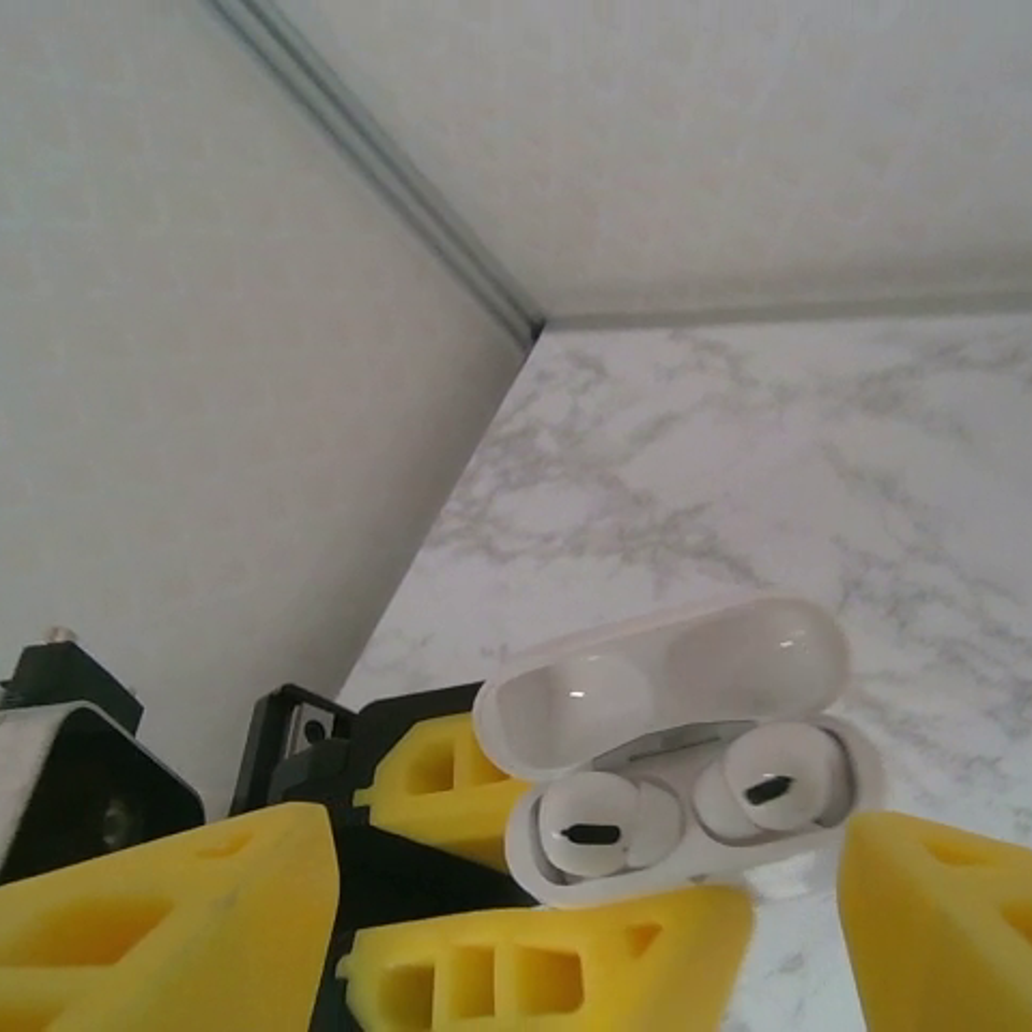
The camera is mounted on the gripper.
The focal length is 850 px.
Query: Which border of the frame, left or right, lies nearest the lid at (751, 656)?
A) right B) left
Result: A) right
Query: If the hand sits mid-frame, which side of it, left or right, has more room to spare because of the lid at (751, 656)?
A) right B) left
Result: B) left
